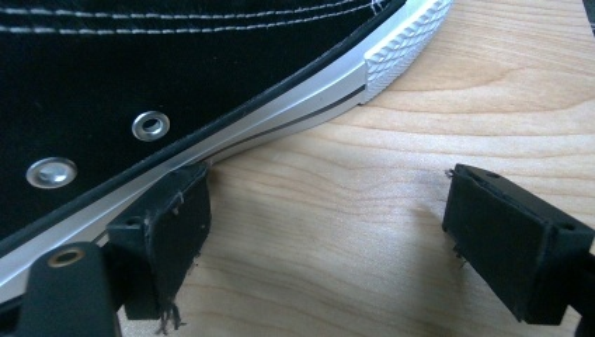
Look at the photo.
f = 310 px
> What's the depth to the spot at (267, 209)? Report lengths in millimeters.
109 millimeters
> What's the depth to the spot at (344, 38)? Report lengths in millimeters.
94 millimeters
> What's the depth to the spot at (532, 294)? Report lengths in millimeters.
63 millimeters
> What's the depth to the spot at (354, 271)? Report lengths in millimeters.
100 millimeters
> What's the depth to the spot at (552, 183)? Report lengths in millimeters.
111 millimeters
> What's the depth to the spot at (257, 270)? Report lengths in millimeters.
101 millimeters
